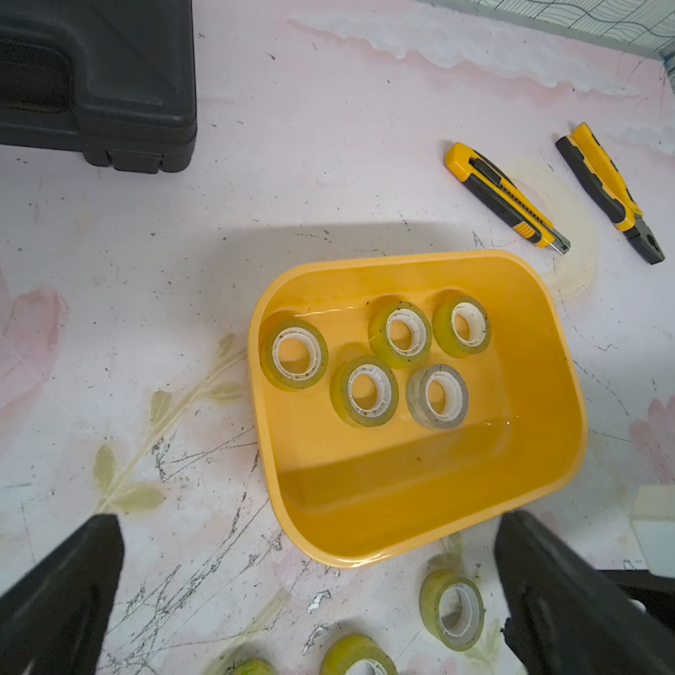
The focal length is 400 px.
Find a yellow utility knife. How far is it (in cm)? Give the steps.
Position in the image: (489, 183)
Opposite edges: (450, 149), (566, 253)
Apparent size = √((566 - 450)² + (253 - 149)²) = 156 px
True size ≈ 15.7 cm
Depth = focal length × true size / apparent size = 400 × 15.7 / 156 = 40.3 cm
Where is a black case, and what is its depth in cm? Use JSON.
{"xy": [41, 55], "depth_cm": 23.6}
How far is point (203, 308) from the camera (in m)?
0.28
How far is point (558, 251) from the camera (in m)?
0.41
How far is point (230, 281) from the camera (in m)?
0.30
